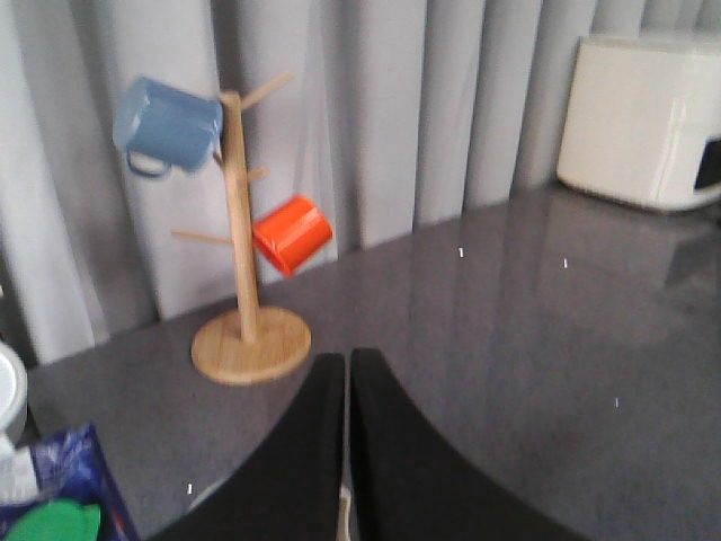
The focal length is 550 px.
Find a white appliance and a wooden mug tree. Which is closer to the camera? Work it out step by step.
White appliance: at (642, 134), depth: about 86.5 cm
Wooden mug tree: at (251, 344), depth: about 59.8 cm
Comparison: 59.8 < 86.5
Closer: wooden mug tree
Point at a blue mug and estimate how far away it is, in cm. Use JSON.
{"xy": [166, 124], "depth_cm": 45.0}
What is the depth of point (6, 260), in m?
0.548
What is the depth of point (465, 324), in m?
0.627
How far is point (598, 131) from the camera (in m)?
0.921
